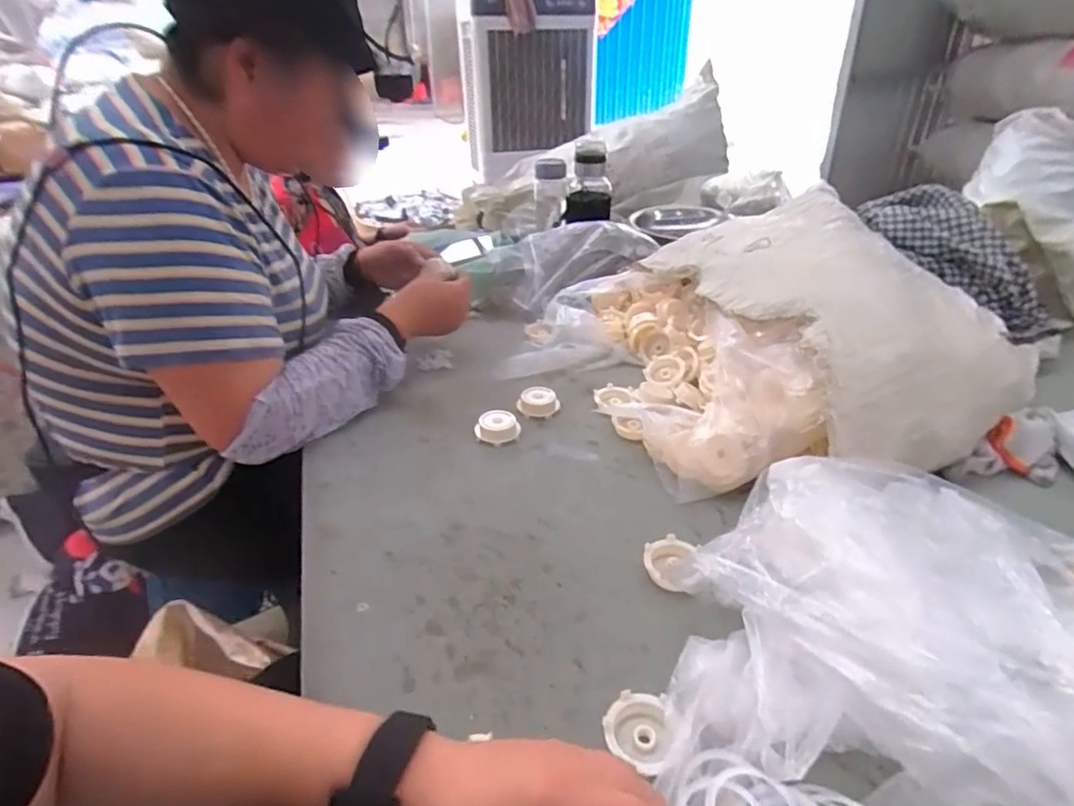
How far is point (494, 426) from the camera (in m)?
0.733
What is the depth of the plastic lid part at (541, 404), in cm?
79.1
